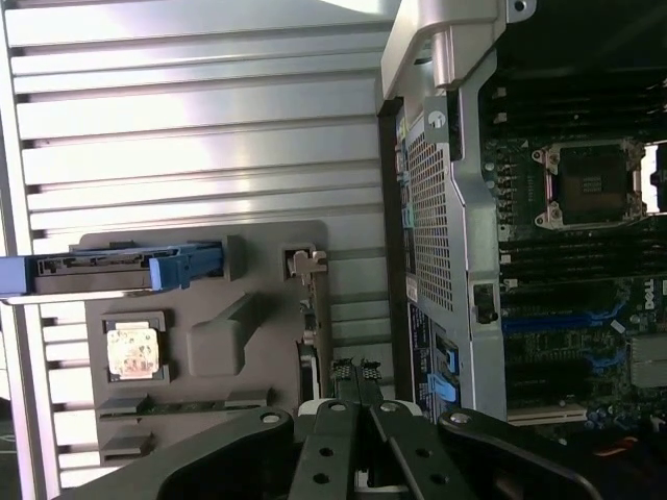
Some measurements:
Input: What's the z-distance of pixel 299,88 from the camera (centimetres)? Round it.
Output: 36 centimetres
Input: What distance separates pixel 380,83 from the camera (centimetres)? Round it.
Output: 32 centimetres
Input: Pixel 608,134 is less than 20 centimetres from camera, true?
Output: no
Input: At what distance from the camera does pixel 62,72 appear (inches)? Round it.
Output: 14 inches
